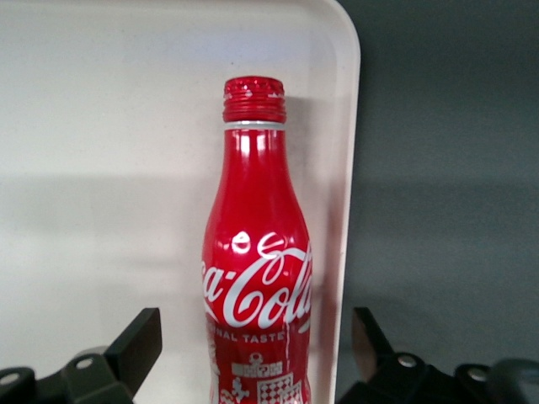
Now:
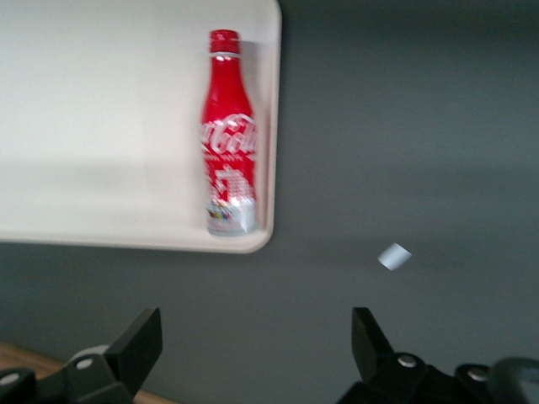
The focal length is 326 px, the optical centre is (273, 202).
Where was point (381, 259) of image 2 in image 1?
out of view
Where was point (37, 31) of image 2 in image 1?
out of view
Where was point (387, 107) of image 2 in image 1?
out of view
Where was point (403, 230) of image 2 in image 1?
out of view
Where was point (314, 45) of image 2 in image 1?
[417, 102]
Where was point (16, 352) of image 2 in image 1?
out of view
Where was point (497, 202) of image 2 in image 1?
out of view
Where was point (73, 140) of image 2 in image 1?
out of view
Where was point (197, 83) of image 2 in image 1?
[201, 171]
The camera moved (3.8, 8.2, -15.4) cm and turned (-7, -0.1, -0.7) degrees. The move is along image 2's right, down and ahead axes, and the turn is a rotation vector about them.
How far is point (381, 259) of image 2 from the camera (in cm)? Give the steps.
Same point in image 1: out of view, so can't triangulate
Estimated depth ≈ 37.1 cm
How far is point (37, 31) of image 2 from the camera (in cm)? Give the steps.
Same point in image 1: out of view, so can't triangulate
Estimated depth ≈ 31.9 cm
